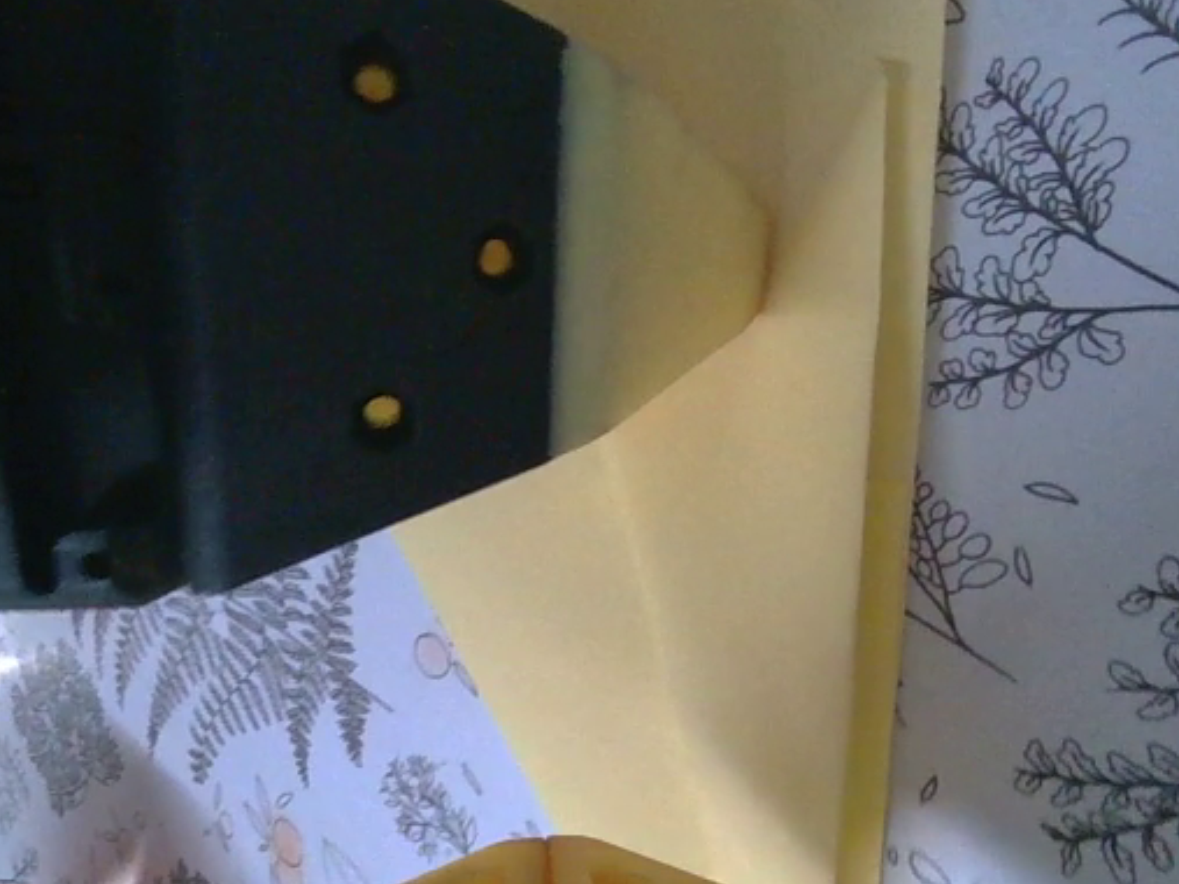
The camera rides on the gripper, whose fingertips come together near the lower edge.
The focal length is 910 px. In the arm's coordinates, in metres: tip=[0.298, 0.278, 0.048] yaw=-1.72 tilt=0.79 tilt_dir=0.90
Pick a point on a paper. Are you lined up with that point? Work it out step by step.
Paper: at (647, 599)
Going straight down, the gripper lands at: (723, 785)
Offset right in the picture ≈ -0.012 m
Offset up in the picture ≈ 0.024 m
Picture right, in the arm's axes = (cos(yaw), sin(yaw)) = (cos(-1.72), sin(-1.72)) = (-0.149, -0.989)
Picture up, in the arm's axes = (-sin(yaw), cos(yaw)) = (0.989, -0.149)
Move = offset right × picture right + offset up × picture up = -0.012 × (-0.149, -0.989) + 0.024 × (0.989, -0.149) = (0.026, 0.008) m
Goal = tip + move = (0.298, 0.278) + (0.026, 0.008) = (0.324, 0.286) m
Length of the move = √(0.026² + 0.008²) = 0.027 m
Lined up (within 0.02 m)? 0.027 ≥ 0.02, so no
